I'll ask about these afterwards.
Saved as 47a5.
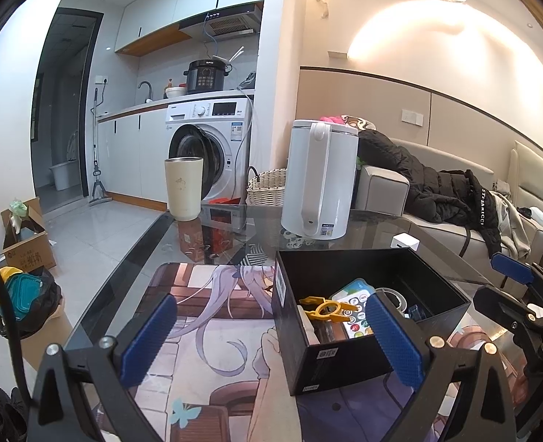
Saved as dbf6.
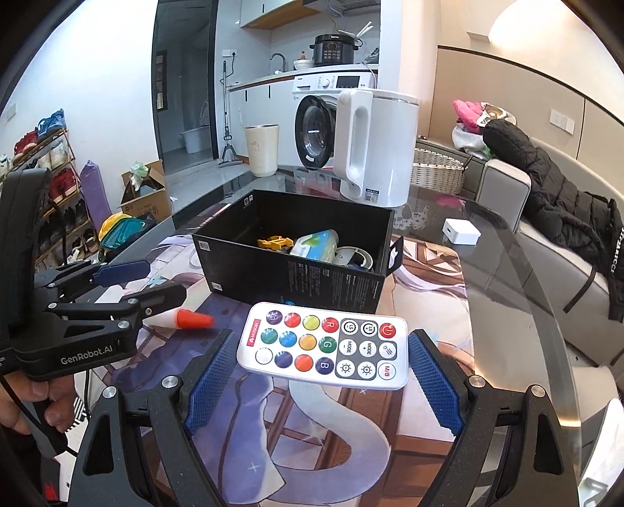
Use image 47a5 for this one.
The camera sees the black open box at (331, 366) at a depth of 12.6 centimeters.
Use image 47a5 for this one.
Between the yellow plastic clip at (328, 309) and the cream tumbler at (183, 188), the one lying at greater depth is the cream tumbler.
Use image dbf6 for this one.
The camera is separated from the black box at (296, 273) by 18.4 centimeters.
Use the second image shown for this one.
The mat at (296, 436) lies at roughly 13.8 centimeters from the camera.
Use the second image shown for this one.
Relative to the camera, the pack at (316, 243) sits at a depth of 26.2 centimeters.
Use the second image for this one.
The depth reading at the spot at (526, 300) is 25.3 centimeters.
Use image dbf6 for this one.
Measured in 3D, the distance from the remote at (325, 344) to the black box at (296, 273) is 8.2 centimeters.
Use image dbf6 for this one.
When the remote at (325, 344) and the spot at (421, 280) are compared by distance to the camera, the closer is the remote at (325, 344).
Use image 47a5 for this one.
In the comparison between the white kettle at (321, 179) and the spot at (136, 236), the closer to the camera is the white kettle at (321, 179).
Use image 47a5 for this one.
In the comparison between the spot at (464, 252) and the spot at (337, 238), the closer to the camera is the spot at (337, 238).
